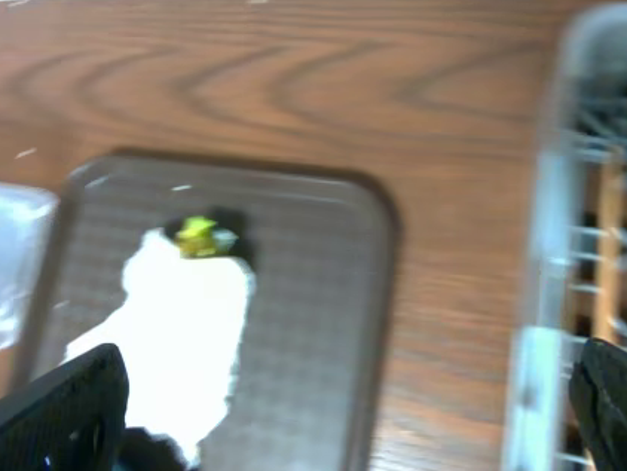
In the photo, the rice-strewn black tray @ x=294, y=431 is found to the left of the gripper.
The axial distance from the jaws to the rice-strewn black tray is 167 mm.
